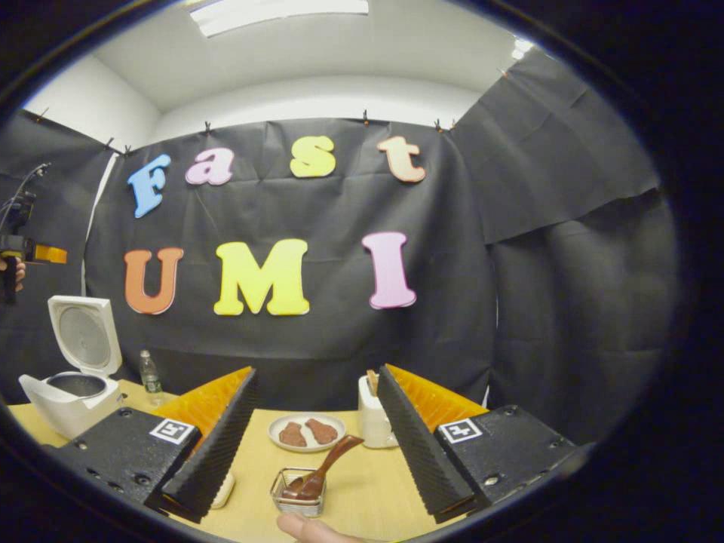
Ranking the plate located at <307, 432> and point <242, 291> by depth, the farther comes out as point <242, 291>.
Between point <510, 237> and point <461, 121>, the greater distance from the camera belongs to point <461, 121>.
The distance between the lens and point <317, 176> is 37in.
